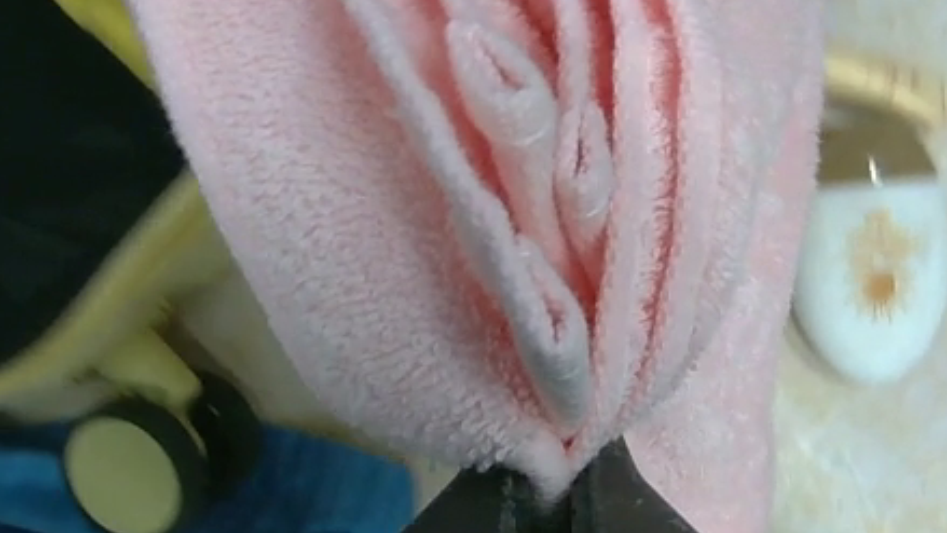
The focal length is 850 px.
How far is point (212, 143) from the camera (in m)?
0.099
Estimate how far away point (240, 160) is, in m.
0.099
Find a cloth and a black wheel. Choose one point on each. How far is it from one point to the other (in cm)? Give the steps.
Cloth: pixel (484, 48), depth ≈ 10.0 cm
Black wheel: pixel (134, 458), depth ≈ 29.9 cm
Offset in the image plane ≈ 16.4 cm
Depth offset = 29.9 − 10.0 = 19.9 cm
Straight-line distance = √(offset in the image plane² + depth offset²) = √(16.4² + 19.9²) = 25.8 cm
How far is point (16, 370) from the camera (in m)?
0.241
